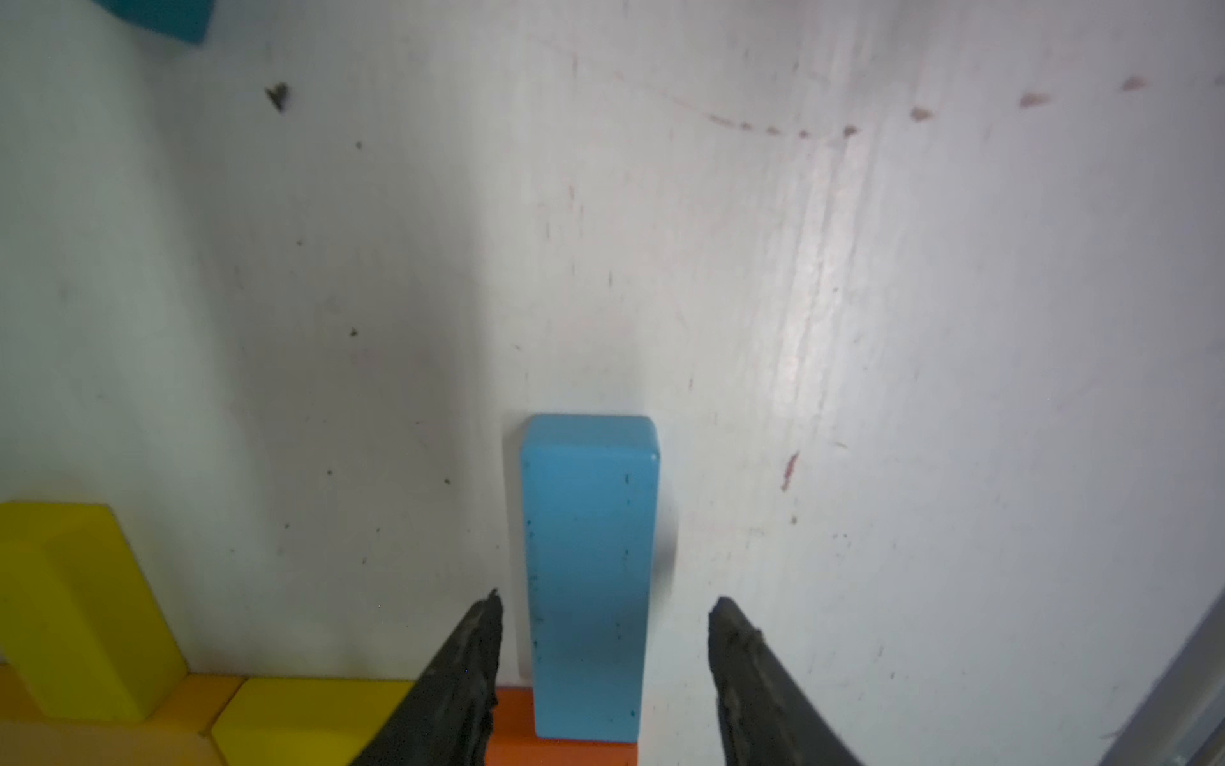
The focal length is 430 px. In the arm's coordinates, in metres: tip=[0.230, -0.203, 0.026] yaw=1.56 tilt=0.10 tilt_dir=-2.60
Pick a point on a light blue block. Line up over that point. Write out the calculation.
Light blue block: at (589, 578)
Spot straight below the gripper: (607, 597)
Error right in the image ≈ -0.004 m
Error up in the image ≈ 0.006 m
Image right, in the arm's axes = (cos(yaw), sin(yaw)) = (cos(1.56), sin(1.56)) = (0.011, 1.000)
Image up, in the arm's axes = (-sin(yaw), cos(yaw)) = (-1.000, 0.011)
Move = error right × image right + error up × image up = -0.004 × (0.011, 1.000) + 0.006 × (-1.000, 0.011) = (-0.006, -0.004) m
New position = tip + move = (0.230, -0.203) + (-0.006, -0.004) = (0.224, -0.207) m
Length of the move = √((-0.006)² + (-0.004)²) = 0.007 m
Lined up to begin with (within 0.02 m)? 0.007 < 0.02, so yes
